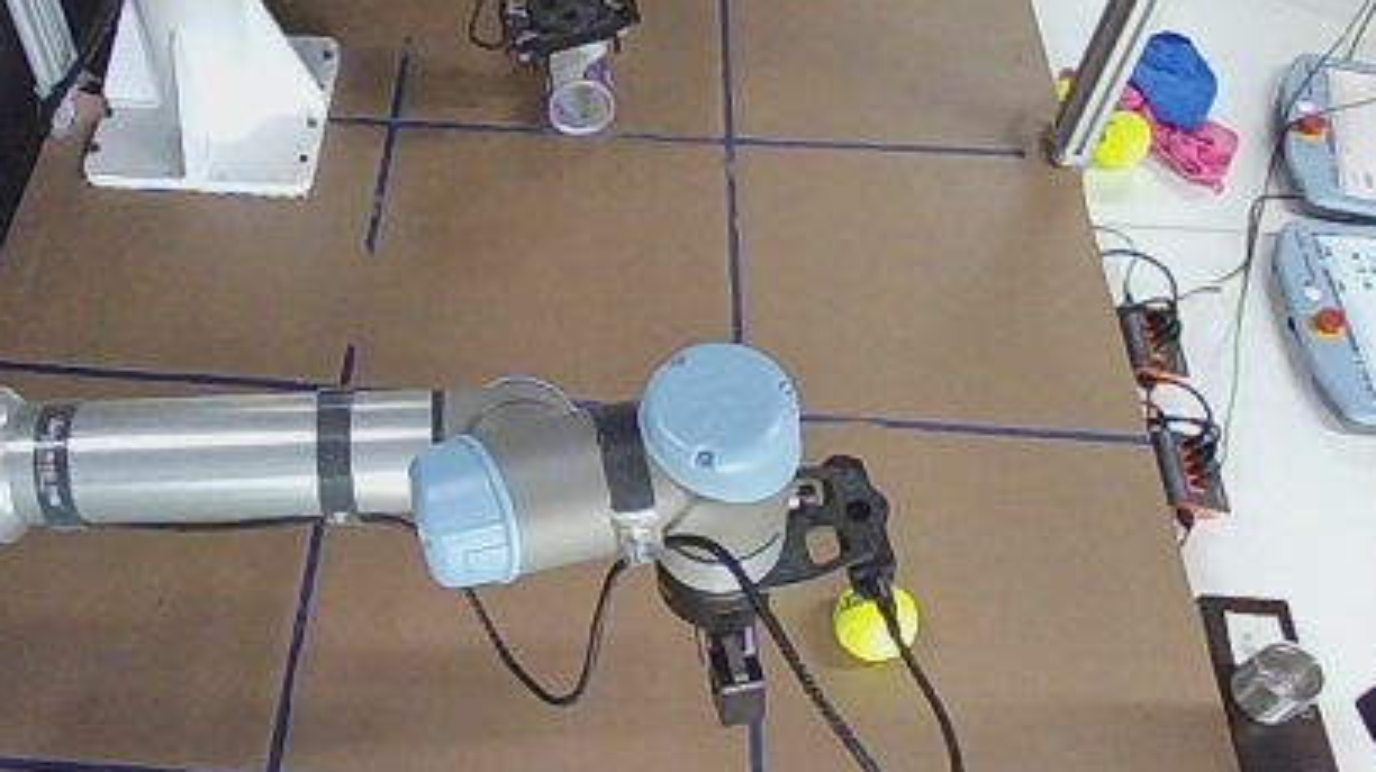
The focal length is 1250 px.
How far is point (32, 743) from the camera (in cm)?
103.9
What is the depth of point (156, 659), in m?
1.083
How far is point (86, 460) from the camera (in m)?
0.723
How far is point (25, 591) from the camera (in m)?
1.121
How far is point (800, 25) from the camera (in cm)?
158.4
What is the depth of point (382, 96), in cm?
150.5
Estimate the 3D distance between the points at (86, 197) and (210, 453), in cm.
79.4
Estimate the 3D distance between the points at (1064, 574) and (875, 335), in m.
0.308
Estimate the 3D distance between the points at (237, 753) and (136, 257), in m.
0.588
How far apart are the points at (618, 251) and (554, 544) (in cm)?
79.5
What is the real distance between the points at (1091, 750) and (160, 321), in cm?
96.8
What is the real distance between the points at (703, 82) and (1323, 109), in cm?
82.1
